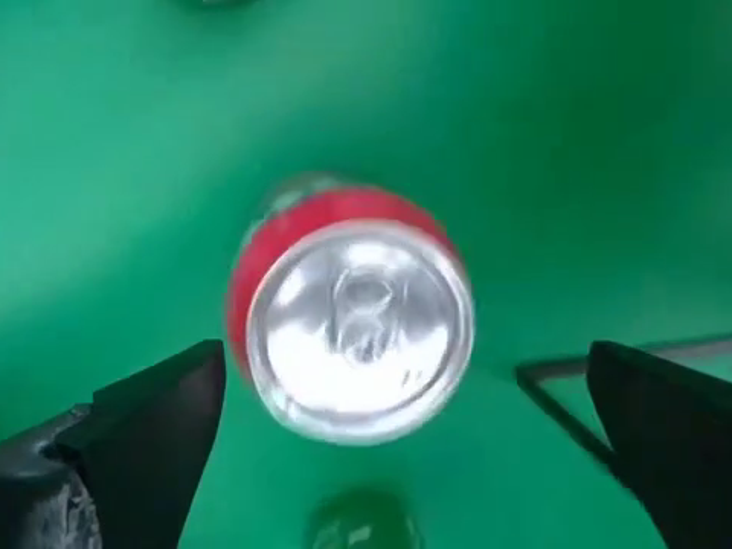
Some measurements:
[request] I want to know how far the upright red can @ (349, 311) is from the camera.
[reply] Approx. 10.2 cm
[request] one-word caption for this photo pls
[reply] Can
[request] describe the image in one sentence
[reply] A wrist camera looks down at the silver top of a red can on a green surface, with dark gripper fingers on either side and a few partly visible objects around it.
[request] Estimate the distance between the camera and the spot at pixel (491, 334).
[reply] Approx. 25.3 cm
